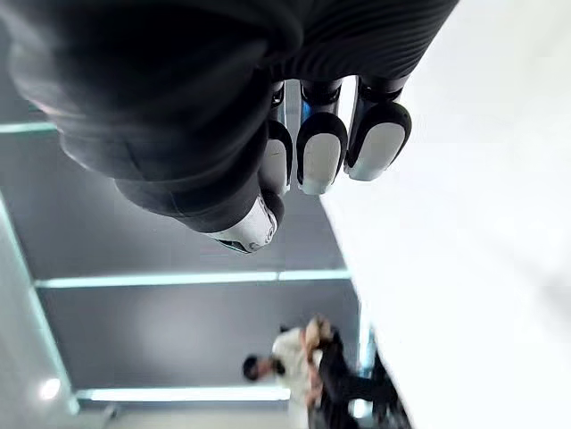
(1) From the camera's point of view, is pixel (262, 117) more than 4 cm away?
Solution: Yes.
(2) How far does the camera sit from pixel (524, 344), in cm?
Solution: 10.3 cm.
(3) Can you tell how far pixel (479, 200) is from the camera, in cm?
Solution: 12.5 cm.
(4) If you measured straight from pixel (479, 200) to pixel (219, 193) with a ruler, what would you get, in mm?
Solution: 122 mm.
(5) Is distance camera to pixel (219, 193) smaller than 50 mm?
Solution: No.
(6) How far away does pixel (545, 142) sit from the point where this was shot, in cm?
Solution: 9.4 cm.
